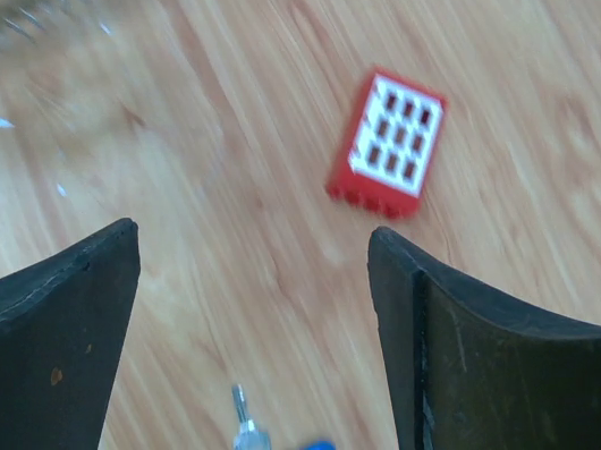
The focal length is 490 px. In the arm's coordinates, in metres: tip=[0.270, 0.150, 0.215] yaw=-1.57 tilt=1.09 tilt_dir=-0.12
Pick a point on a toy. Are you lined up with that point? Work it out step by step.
Toy: pixel (378, 172)
Where the gripper would land if lowered straight down: (202, 256)
Offset right in the image ≈ 0.121 m
Offset up in the image ≈ 0.057 m
Image right, in the arm's axes = (cos(yaw), sin(yaw)) = (cos(-1.57), sin(-1.57)) = (0.001, -1.000)
Image up, in the arm's axes = (-sin(yaw), cos(yaw)) = (1.000, 0.001)
Move = offset right × image right + offset up × image up = 0.121 × (0.001, -1.000) + 0.057 × (1.000, 0.001) = (0.057, -0.121) m
Target = tip + move = (0.270, 0.150) + (0.057, -0.121) = (0.327, 0.029) m
Length of the move = √(0.057² + (-0.121)²) = 0.134 m
Lined up (within 0.02 m)? 0.134 ≥ 0.02, so no
